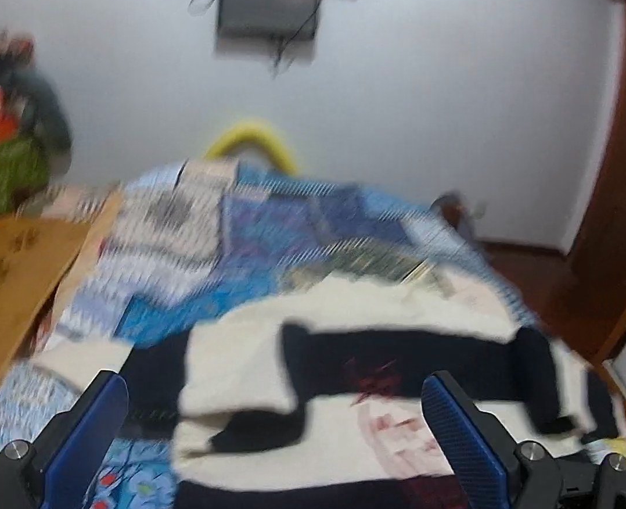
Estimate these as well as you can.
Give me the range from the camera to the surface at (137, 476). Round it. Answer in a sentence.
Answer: Looking through the camera, the surface at (137, 476) is about 24 cm away.
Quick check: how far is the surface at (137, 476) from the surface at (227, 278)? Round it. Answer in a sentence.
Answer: The surface at (227, 278) lies at a distance from the surface at (137, 476) of about 34 cm.
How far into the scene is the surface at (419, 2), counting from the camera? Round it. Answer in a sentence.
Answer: The surface at (419, 2) has a depth from the camera of 128 cm.
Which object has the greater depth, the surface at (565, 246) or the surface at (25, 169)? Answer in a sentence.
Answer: Checking the surface at (565, 246) against the surface at (25, 169), the farther from the camera turns out to be the surface at (565, 246).
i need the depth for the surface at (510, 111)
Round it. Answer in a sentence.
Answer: The camera's distance to the surface at (510, 111) comes out to 161 cm.
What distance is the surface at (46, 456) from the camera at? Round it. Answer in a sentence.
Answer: The surface at (46, 456) has a depth from the camera of 5 cm.
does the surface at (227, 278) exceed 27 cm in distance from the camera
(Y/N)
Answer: Y
